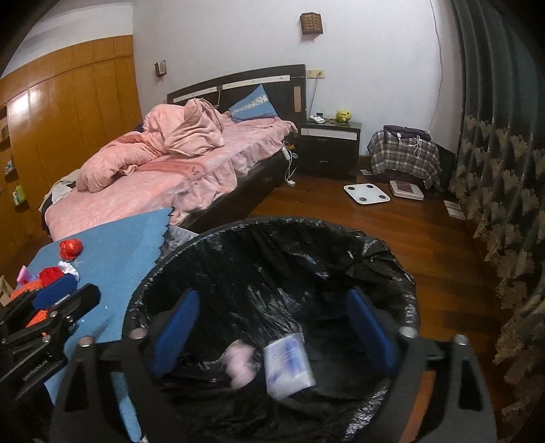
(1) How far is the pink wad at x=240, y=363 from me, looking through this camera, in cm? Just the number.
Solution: 28.2
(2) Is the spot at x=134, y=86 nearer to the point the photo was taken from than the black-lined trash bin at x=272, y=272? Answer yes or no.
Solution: no
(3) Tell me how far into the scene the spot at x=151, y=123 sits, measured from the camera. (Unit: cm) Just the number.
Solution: 106.8
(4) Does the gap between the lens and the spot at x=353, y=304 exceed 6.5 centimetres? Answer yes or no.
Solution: yes
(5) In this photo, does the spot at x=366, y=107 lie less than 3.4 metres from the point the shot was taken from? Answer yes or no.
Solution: yes
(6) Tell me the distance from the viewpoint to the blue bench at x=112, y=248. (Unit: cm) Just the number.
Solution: 34.1
